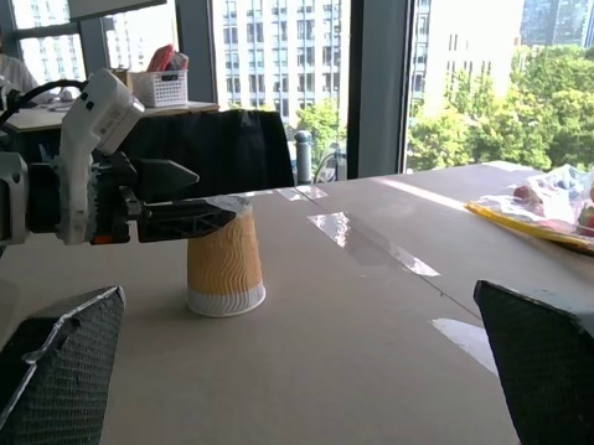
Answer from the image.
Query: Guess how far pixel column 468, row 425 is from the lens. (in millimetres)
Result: About 278 millimetres
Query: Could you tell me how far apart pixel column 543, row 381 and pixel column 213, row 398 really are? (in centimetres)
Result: About 25.6 centimetres
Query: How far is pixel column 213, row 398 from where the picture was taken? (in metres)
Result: About 0.304 metres
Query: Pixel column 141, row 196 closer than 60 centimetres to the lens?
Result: Yes
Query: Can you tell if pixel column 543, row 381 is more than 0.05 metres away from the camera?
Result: Yes
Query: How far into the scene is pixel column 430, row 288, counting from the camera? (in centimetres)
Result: About 44.0 centimetres
